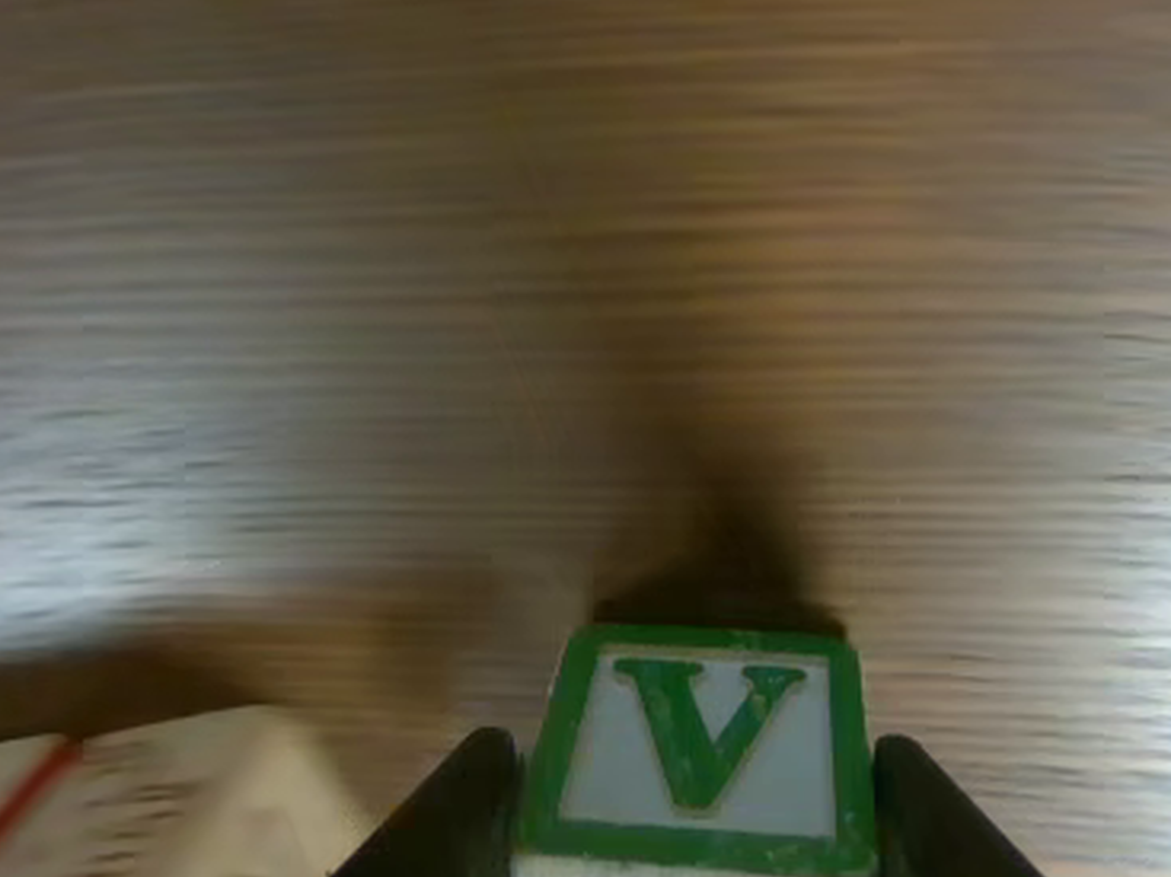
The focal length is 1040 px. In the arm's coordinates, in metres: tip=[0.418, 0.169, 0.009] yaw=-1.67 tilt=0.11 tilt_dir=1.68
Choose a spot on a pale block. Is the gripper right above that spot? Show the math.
Pale block: pixel (690, 869)
Spot straight below the gripper: (684, 785)
Error right in the picture ≈ 0.002 m
Error up in the picture ≈ 0.007 m, after correcting for the viewing angle (in raw pixels, the point is below the landing spot)
Picture right, in the arm's axes = (cos(yaw), sin(yaw)) = (cos(-1.67), sin(-1.67)) = (-0.099, -0.995)
Picture up, in the arm's axes = (-sin(yaw), cos(yaw)) = (0.995, -0.099)
Move = error right × picture right + error up × picture up = 0.002 × (-0.099, -0.995) + 0.007 × (0.995, -0.099) = (0.007, -0.003) m
Goal = tip + move = (0.418, 0.169) + (0.007, -0.003) = (0.425, 0.166) m
Length of the move = √(0.007² + (-0.003)²) = 0.008 m
Lined up (within 0.02 m)? 0.008 < 0.02, so yes
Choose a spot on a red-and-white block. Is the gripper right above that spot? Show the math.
Red-and-white block: pixel (196, 824)
Spot straight below the gripper: (684, 785)
Error right in the picture ≈ -0.051 m
Error up in the picture ≈ -0.013 m
Picture right, in the arm's axes = (cos(yaw), sin(yaw)) = (cos(-1.67), sin(-1.67)) = (-0.099, -0.995)
Picture up, in the arm's axes = (-sin(yaw), cos(yaw)) = (0.995, -0.099)
Move = error right × picture right + error up × picture up = -0.051 × (-0.099, -0.995) + (-0.013) × (0.995, -0.099) = (-0.008, 0.052) m
Goal = tip + move = (0.418, 0.169) + (-0.008, 0.052) = (0.410, 0.221) m
Length of the move = √((-0.008)² + 0.052²) = 0.053 m
Lined up (within 0.02 m)? 0.053 ≥ 0.02, so no
